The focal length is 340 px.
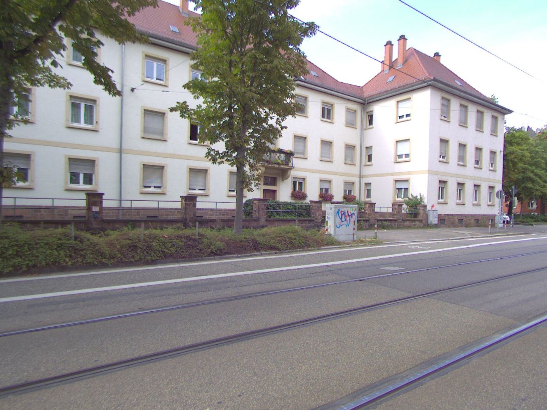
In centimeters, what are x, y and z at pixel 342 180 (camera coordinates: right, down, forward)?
(572, -194, 2816)

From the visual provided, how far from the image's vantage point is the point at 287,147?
76.8 ft

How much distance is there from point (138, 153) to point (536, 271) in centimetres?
1791

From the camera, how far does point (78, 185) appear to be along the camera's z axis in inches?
668

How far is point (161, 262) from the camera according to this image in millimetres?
8041

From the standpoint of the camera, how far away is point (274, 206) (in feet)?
57.3

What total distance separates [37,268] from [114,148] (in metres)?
12.2

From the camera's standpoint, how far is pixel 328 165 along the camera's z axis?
89.1 feet

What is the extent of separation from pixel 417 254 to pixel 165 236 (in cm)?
745

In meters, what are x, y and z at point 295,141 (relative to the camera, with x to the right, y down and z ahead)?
(1.65, -4.58, 25.37)

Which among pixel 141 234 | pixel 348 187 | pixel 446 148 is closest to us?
pixel 141 234

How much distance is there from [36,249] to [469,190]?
99.0 feet

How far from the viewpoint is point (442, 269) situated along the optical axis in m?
7.98

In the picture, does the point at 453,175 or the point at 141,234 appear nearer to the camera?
the point at 141,234

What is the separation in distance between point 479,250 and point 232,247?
27.8ft

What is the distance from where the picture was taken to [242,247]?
10.3 meters

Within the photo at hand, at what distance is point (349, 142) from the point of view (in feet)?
93.8

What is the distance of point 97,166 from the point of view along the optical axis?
57.5 ft

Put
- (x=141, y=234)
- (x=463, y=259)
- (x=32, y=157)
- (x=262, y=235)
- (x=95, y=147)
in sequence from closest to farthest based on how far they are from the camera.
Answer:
(x=141, y=234) → (x=463, y=259) → (x=262, y=235) → (x=32, y=157) → (x=95, y=147)

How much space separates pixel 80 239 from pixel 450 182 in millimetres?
26326

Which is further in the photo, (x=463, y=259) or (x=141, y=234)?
(x=463, y=259)

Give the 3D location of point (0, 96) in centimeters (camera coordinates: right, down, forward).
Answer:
(-592, -227, 725)

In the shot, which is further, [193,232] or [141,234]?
[193,232]
